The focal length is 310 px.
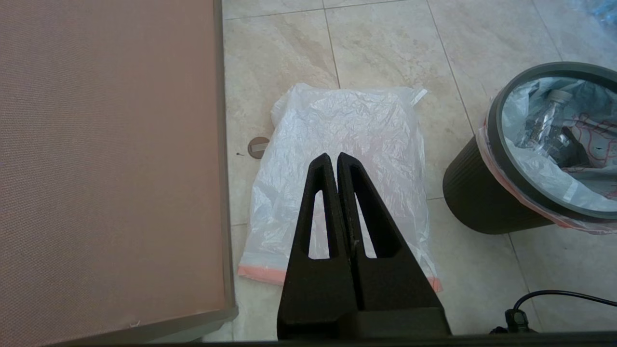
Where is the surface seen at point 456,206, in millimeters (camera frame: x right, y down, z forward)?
(316, 63, 669)

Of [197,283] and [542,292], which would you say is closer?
[197,283]

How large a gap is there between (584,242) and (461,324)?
34.0cm

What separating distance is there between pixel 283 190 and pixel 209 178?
140mm

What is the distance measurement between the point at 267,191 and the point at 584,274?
0.69 meters

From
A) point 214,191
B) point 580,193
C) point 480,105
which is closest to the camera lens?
point 580,193

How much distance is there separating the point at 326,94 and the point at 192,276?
1.491ft

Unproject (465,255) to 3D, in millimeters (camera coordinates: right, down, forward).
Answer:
(337, 168, 671)

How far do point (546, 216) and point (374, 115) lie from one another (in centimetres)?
35.8

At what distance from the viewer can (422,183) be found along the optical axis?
0.63 meters

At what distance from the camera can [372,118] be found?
671 millimetres

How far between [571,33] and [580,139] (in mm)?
563

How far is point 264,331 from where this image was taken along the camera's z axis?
620 millimetres

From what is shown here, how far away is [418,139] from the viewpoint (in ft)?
2.20

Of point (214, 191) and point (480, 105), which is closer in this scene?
point (214, 191)

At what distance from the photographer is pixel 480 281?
655 mm

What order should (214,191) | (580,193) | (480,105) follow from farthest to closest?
(480,105) > (214,191) > (580,193)

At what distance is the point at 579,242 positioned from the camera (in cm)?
68.2

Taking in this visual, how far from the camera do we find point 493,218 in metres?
0.58

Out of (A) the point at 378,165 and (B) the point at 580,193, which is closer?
(B) the point at 580,193

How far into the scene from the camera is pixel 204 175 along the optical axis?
1.838ft

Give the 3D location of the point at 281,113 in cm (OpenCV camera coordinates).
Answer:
(-5.9, -13.7, 68.4)

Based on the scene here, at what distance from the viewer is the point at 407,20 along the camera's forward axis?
90.5cm
